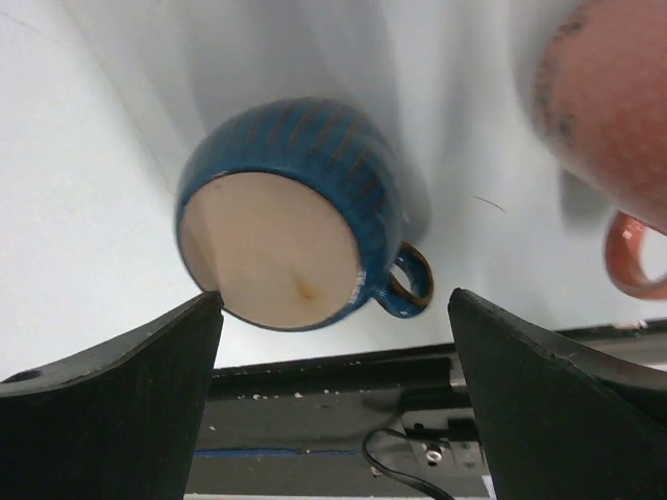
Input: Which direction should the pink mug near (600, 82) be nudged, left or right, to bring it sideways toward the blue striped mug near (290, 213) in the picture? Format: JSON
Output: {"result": "left"}
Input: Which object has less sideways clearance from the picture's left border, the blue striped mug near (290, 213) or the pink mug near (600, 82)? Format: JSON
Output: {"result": "the blue striped mug"}
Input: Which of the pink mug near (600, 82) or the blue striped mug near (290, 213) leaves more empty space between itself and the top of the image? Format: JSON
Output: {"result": "the blue striped mug"}
